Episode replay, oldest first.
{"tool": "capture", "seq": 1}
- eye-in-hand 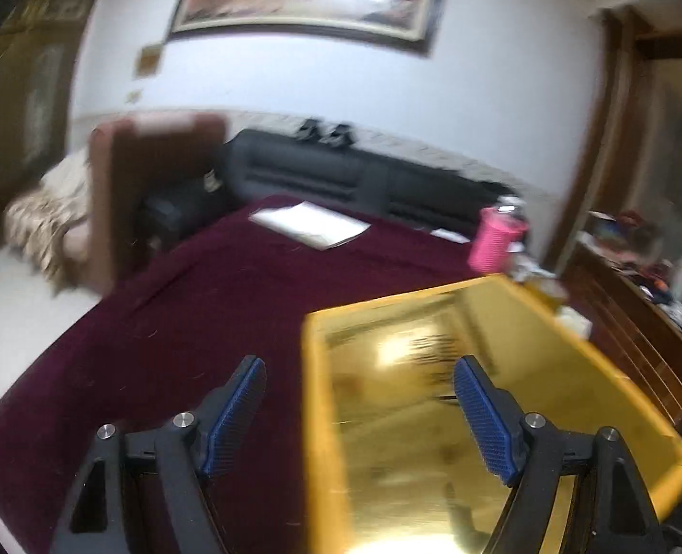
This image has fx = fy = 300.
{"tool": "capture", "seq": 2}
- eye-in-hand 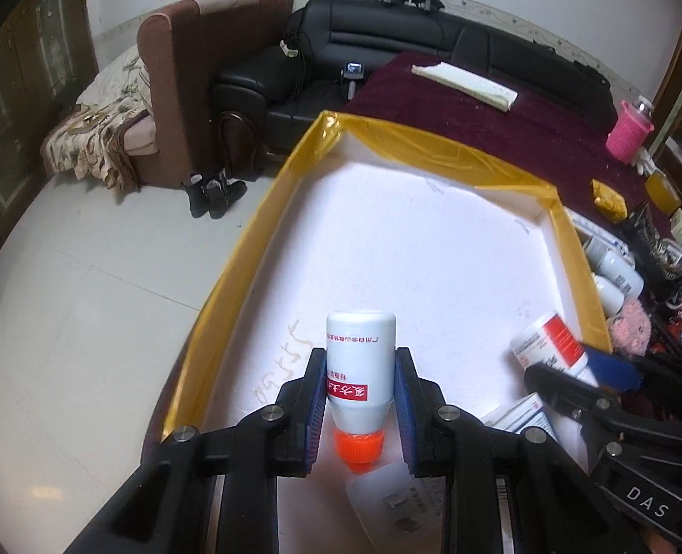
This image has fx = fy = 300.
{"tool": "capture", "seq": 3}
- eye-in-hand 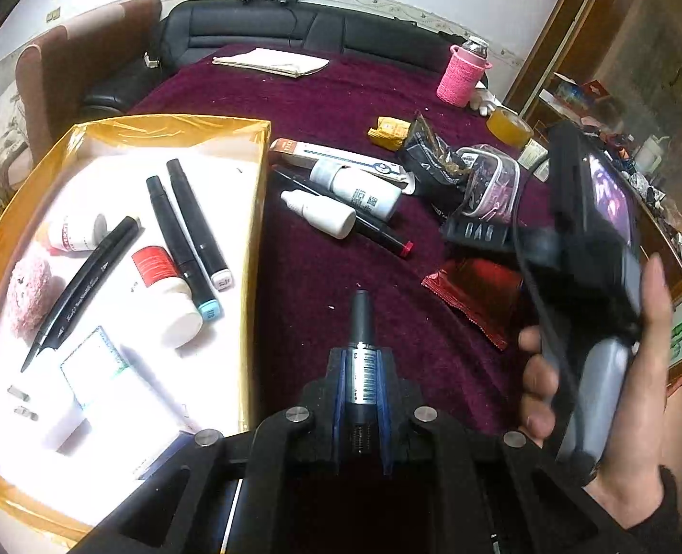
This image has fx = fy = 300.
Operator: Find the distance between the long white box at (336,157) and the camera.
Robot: The camera is 26.5 centimetres from the long white box at (336,157).
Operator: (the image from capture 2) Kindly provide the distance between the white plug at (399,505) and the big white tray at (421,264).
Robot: I get 13.8 centimetres.
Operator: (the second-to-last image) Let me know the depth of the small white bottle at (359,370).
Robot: About 10.1 centimetres from the camera.
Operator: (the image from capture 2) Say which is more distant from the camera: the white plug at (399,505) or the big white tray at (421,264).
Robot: It would be the big white tray.
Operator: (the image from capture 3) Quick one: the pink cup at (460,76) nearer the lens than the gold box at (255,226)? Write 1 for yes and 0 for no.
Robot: 0
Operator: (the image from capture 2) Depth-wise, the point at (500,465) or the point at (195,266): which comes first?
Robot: It looks like the point at (500,465) is nearer.
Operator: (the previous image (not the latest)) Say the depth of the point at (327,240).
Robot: 18.4 centimetres or so.
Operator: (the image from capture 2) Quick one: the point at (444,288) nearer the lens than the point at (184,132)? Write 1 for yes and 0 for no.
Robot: 1
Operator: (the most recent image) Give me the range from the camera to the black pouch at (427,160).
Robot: 26.5 centimetres or so.
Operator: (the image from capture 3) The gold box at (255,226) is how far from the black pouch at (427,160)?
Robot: Somewhere around 18.6 centimetres.
